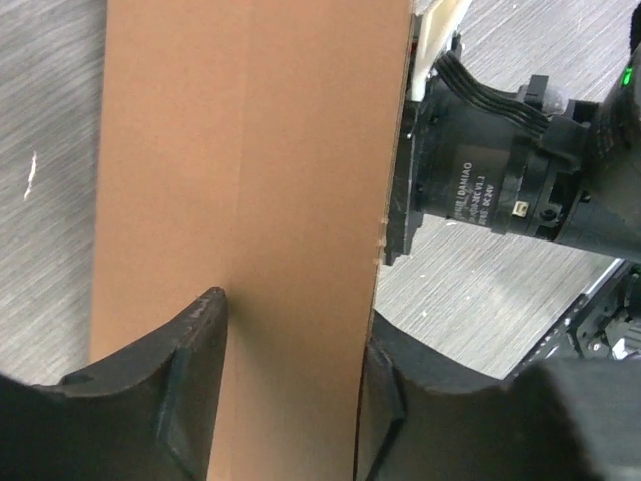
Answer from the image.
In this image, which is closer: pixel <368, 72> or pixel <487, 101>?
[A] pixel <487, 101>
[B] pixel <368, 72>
B
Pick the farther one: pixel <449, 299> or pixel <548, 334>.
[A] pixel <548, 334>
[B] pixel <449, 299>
A
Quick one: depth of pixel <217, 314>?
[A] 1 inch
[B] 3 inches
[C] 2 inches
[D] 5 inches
D
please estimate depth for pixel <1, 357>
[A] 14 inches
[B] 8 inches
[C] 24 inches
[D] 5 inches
B
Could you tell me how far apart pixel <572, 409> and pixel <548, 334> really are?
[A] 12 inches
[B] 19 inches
B
